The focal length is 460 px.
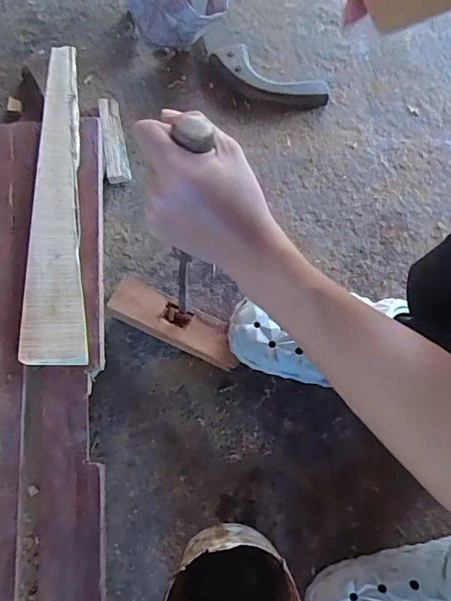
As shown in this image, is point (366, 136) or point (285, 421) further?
point (366, 136)

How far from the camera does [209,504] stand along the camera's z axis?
49.9 cm

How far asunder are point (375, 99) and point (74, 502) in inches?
24.96

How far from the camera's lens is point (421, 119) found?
648 mm

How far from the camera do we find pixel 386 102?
25.69 inches

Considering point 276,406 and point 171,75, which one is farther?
point 171,75

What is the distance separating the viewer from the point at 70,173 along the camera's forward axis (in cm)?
48.2

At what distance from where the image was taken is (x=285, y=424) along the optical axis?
527 millimetres

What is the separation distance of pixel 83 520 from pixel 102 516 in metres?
0.017

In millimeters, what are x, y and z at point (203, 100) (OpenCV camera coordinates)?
(-31, -283, 645)

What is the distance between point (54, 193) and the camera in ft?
1.542

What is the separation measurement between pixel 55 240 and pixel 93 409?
0.649 ft

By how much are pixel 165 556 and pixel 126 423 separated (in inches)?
5.68

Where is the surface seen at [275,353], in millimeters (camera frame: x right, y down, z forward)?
(52, 55, 467)

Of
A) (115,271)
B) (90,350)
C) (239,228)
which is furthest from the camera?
(115,271)

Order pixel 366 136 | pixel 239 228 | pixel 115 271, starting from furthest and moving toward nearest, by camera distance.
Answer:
1. pixel 366 136
2. pixel 115 271
3. pixel 239 228

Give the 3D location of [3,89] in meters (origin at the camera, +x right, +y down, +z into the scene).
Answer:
(-0.312, -0.297, 0.641)

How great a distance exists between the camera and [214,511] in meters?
0.496

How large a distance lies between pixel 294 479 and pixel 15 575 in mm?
287

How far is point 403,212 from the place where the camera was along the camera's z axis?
60.1cm

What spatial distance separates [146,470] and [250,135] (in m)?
0.452

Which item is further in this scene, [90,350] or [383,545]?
[383,545]

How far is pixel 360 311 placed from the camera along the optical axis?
0.316 meters
